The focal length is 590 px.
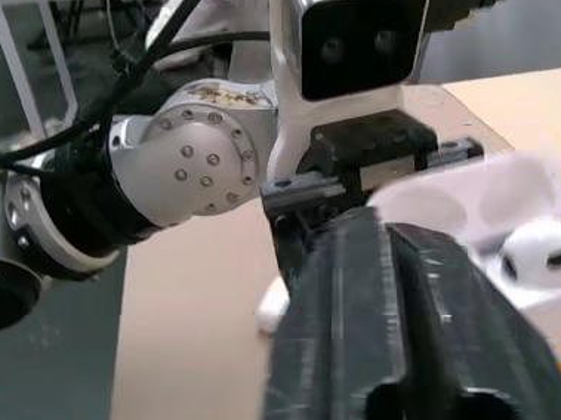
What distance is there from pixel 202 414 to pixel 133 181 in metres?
0.14

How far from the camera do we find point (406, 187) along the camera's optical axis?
16.8 centimetres

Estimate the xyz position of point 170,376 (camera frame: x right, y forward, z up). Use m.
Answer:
(-0.065, 0.363, -0.100)

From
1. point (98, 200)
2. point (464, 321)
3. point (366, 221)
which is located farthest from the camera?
point (98, 200)

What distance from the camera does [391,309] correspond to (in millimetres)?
68

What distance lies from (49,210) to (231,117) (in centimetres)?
11.1

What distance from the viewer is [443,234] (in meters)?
0.08

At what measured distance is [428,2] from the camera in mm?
190

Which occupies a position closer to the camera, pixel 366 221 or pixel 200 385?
pixel 366 221

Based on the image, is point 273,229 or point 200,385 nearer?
point 273,229

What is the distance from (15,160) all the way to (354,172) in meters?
0.18

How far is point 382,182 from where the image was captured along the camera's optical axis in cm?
19.3

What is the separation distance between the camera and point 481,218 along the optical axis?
0.17m

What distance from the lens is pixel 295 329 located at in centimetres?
6.8

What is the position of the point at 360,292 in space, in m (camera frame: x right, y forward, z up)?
(0.010, 0.071, -0.010)

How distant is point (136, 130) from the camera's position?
282 mm

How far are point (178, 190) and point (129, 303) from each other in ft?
0.56

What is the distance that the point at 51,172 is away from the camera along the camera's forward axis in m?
0.29

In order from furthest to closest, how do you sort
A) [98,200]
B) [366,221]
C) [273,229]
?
[98,200], [273,229], [366,221]

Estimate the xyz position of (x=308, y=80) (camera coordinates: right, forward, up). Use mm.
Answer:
(9, 188, 42)

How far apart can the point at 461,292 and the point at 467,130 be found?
1.952 ft
